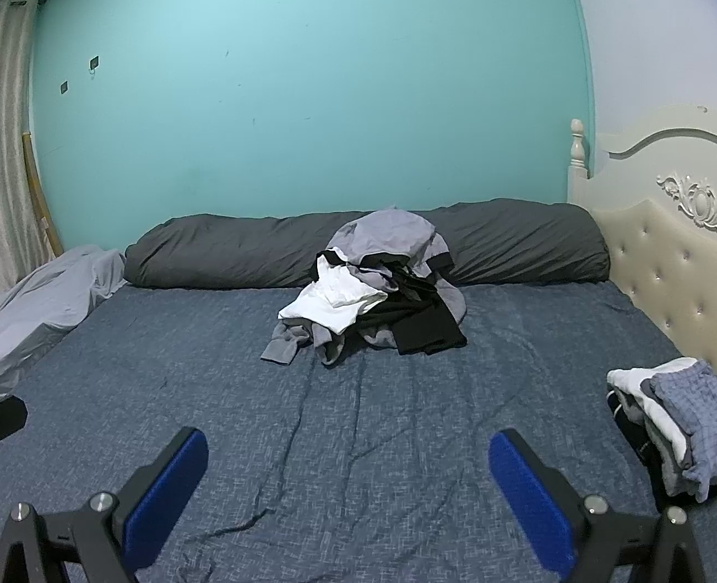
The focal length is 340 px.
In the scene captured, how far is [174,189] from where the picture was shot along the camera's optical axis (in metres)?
1.313

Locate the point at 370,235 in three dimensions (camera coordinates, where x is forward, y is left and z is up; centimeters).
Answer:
(94.3, -3.5, 15.9)

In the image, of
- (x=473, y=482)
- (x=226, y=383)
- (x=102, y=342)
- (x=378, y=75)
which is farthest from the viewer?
(x=378, y=75)

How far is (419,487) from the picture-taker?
0.428 metres

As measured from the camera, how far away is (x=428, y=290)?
2.714 ft

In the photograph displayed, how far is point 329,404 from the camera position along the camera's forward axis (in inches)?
23.80

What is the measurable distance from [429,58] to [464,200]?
0.591 meters

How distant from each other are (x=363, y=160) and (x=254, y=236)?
1.649 ft

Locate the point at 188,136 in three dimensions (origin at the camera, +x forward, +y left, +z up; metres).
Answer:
(1.221, 0.717, 0.689)

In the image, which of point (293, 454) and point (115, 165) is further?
point (115, 165)

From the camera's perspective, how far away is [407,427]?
54.0 centimetres

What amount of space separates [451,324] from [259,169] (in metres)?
0.971

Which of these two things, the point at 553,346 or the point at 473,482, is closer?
the point at 473,482

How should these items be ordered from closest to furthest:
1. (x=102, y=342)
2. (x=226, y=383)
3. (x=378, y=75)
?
(x=226, y=383) → (x=102, y=342) → (x=378, y=75)

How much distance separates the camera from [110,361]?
0.756 meters

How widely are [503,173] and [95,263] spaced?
5.914 ft

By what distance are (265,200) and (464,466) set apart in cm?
119.9

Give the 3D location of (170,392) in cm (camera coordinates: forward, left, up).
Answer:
(64.0, 41.4, -21.3)

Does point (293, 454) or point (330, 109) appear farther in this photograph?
point (330, 109)

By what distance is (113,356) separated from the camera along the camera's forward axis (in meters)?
0.782

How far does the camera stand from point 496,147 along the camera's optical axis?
46.22 inches

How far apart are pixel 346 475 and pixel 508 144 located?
1.273 meters

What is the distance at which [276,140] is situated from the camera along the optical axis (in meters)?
1.221
